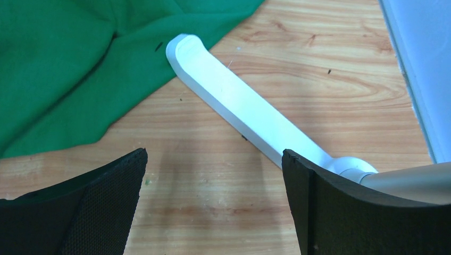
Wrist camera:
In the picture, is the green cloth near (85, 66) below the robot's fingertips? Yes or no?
No.

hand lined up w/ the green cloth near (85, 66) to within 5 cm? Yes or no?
No.

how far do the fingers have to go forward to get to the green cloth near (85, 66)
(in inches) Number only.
2.5

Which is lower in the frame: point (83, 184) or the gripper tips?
Point (83, 184).

